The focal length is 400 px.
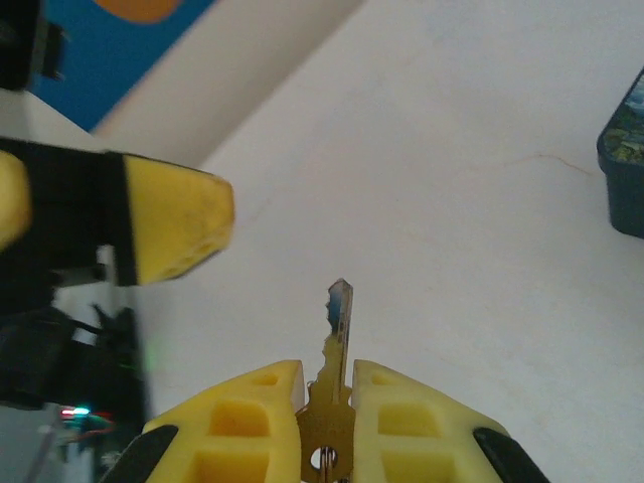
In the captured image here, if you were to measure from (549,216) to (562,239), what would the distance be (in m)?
0.020

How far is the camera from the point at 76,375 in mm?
380

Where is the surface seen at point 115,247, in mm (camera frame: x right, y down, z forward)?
(-93, 2, 179)

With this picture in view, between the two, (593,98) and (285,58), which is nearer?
(593,98)

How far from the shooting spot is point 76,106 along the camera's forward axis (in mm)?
538

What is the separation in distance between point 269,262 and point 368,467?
13.86 inches

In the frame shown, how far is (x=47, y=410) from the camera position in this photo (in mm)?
472

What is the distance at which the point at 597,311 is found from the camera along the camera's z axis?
0.222 metres

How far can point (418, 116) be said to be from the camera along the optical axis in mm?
386

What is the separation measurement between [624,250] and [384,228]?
0.166 meters

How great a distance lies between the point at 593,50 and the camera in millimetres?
311

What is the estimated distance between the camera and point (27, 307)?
0.150m

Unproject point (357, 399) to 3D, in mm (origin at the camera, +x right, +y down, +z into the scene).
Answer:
(7, 30, 75)

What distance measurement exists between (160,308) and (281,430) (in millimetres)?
453

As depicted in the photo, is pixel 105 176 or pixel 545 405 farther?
pixel 545 405

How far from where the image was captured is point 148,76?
0.554 metres

